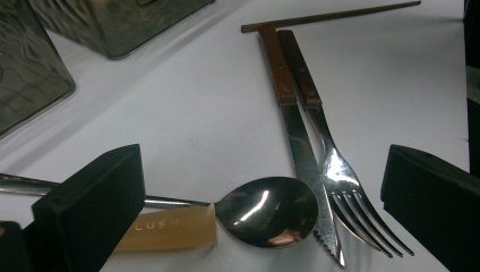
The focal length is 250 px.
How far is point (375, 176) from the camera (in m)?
0.15
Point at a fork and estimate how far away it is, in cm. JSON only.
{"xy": [352, 206], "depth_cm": 13.2}
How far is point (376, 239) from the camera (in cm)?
12.1
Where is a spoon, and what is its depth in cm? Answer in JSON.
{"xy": [267, 211], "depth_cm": 12.0}
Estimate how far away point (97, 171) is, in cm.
6.6
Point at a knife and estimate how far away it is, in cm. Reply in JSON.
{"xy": [307, 171], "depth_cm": 14.4}
